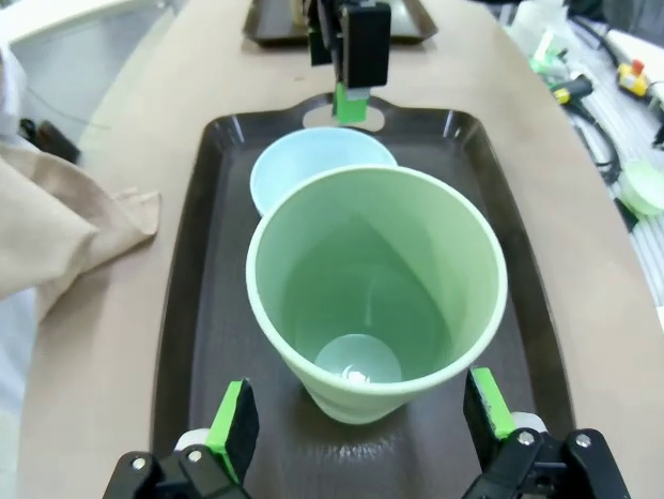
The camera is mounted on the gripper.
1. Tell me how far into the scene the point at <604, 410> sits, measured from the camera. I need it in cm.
24
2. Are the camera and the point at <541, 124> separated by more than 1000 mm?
no
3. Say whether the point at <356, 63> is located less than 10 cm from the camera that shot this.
no
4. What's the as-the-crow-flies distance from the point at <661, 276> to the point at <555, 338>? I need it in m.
0.44
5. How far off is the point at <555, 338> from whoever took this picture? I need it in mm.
249
